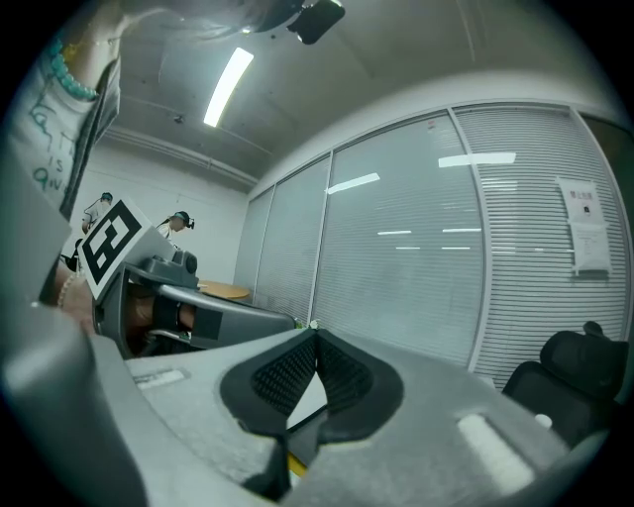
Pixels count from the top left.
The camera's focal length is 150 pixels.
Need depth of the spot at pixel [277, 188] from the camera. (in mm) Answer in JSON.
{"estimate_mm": 2186}
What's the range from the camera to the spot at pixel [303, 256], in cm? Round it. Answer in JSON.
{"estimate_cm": 143}
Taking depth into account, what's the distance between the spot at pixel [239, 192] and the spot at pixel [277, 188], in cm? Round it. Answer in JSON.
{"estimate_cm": 149}
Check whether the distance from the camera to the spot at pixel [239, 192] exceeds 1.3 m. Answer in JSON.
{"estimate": true}
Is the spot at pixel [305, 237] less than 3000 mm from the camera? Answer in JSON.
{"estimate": true}
